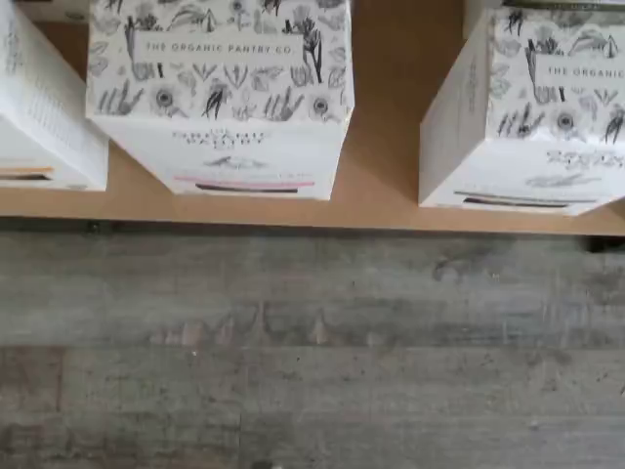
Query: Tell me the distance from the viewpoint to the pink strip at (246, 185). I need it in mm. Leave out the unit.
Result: 394
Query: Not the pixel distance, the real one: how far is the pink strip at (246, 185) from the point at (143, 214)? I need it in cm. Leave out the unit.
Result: 10
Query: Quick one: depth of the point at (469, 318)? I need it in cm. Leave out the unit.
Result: 51
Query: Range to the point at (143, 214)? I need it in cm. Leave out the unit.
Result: 45
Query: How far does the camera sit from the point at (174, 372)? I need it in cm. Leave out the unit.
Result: 50
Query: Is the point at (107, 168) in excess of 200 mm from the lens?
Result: yes
